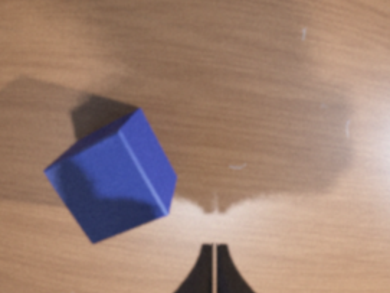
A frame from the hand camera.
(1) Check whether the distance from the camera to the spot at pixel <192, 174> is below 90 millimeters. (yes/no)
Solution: No
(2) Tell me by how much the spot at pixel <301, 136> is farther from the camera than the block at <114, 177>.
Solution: Roughly 29 millimeters
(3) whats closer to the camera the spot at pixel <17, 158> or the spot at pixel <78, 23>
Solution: The spot at pixel <78, 23>
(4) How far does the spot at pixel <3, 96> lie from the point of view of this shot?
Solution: Roughly 136 millimeters
